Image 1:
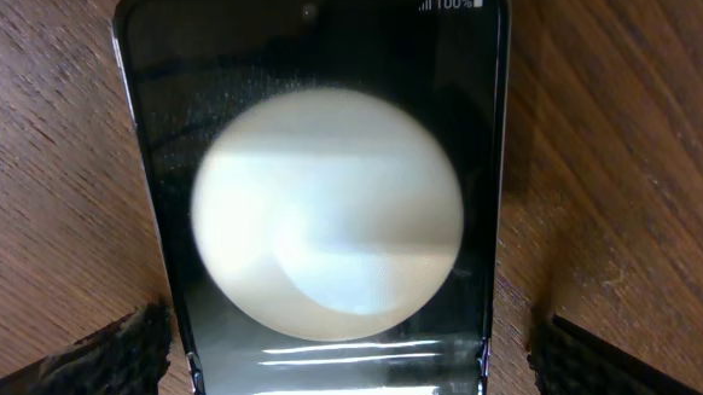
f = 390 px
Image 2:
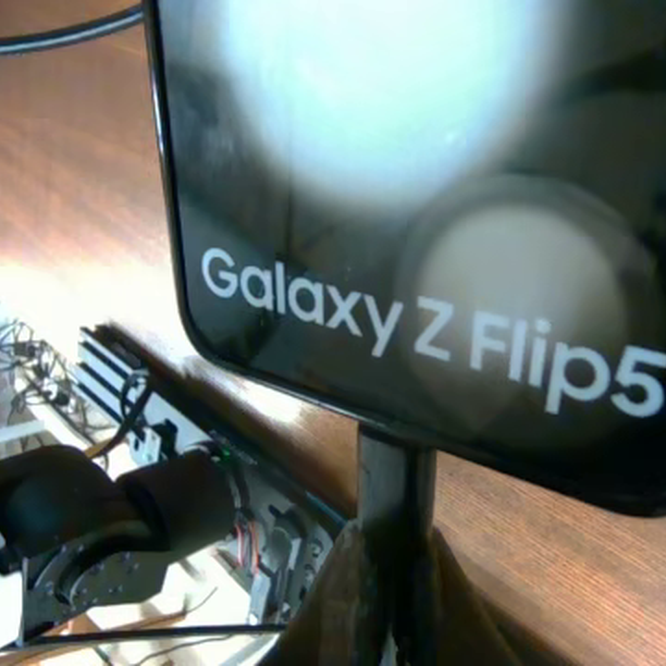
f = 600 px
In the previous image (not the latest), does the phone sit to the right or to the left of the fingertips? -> Left.
